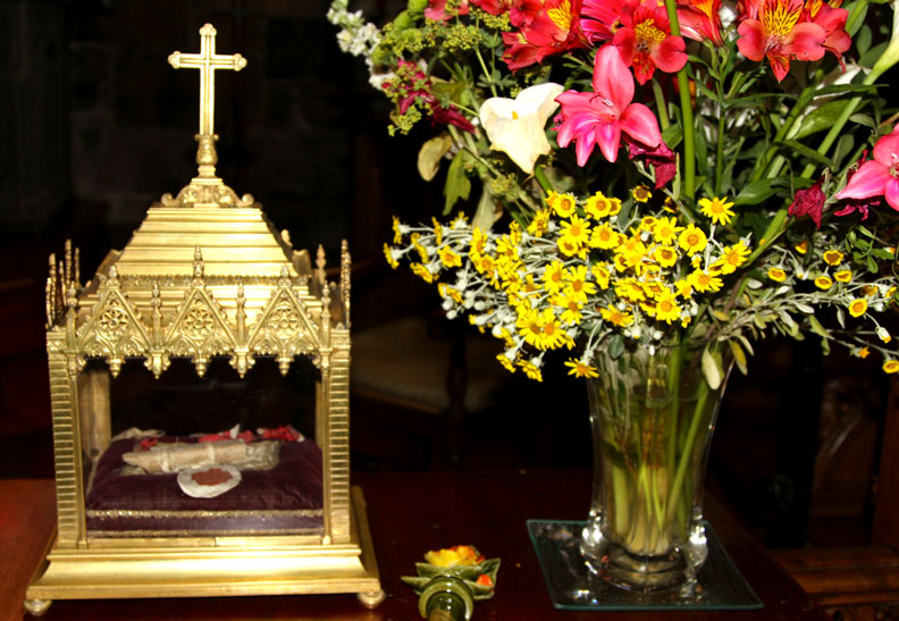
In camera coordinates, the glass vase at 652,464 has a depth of 56.7 inches.
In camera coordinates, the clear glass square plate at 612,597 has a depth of 58.2 inches.
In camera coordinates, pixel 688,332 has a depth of 55.0 inches.
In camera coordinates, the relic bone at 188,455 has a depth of 59.6 inches.
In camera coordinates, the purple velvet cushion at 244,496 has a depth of 58.3 inches.
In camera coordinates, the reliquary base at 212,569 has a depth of 57.4 inches.
